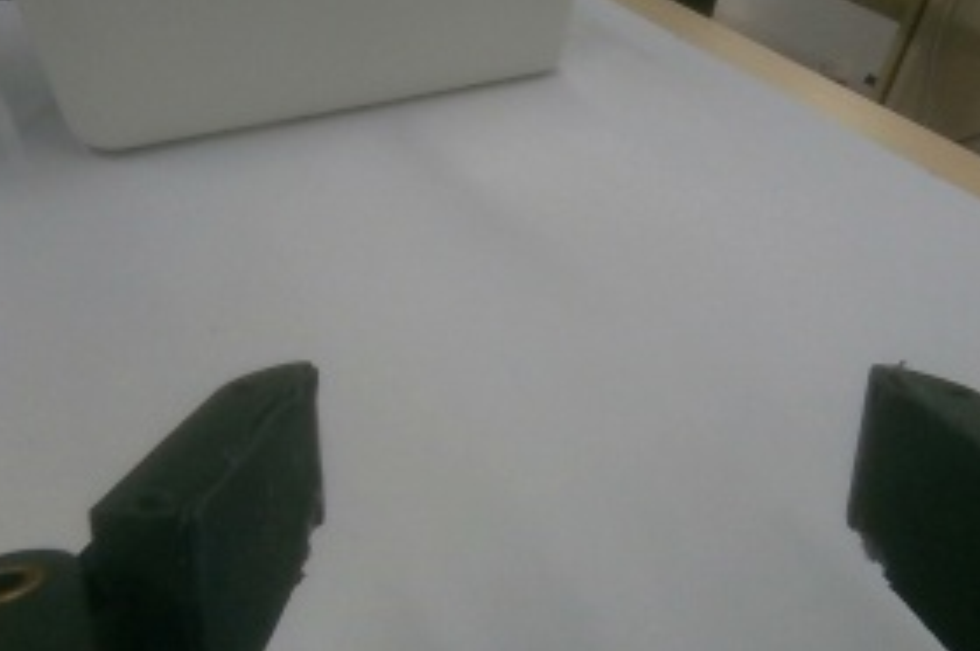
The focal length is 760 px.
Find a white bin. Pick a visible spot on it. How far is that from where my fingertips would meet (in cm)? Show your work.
Where the fingertips would meet: pixel (576, 415), depth: about 11.2 cm
White bin: pixel (204, 33), depth: about 31.9 cm
Forward = object depth - fingertip depth = 31.9 - 11.2 = 20.7 cm
Right of the fingertips: about -14.0 cm
Down from the fingertips: about -14.6 cm
Distance = sqrt(forward^2 + right^2 + down^2) = sqrt(20.7^2 + (-14.0)^2 + (-14.6)^2) = 28.9 cm
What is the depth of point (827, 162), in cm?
38.9
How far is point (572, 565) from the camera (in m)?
0.206
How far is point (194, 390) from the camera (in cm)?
24.0
